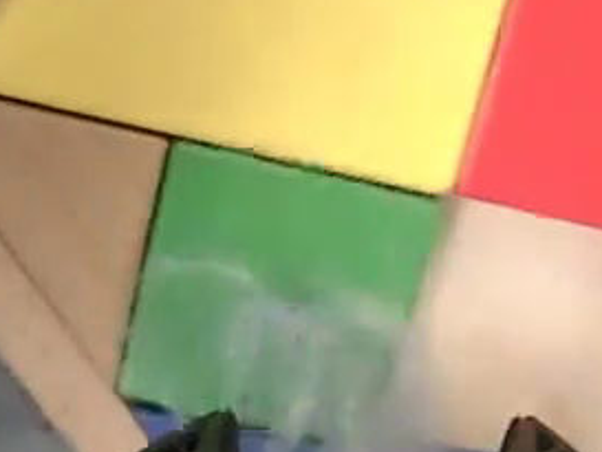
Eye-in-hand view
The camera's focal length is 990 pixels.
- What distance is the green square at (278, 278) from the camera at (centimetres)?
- 12.9 cm or so.
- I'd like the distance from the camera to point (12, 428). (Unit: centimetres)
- Depth: 14.3 cm.
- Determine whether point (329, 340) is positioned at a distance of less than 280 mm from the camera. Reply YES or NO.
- YES.
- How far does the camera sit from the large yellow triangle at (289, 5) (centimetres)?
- About 12.4 cm.
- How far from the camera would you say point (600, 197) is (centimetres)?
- 13.0 cm, roughly.
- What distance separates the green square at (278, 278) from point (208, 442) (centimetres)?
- It comes to 2.3 cm.
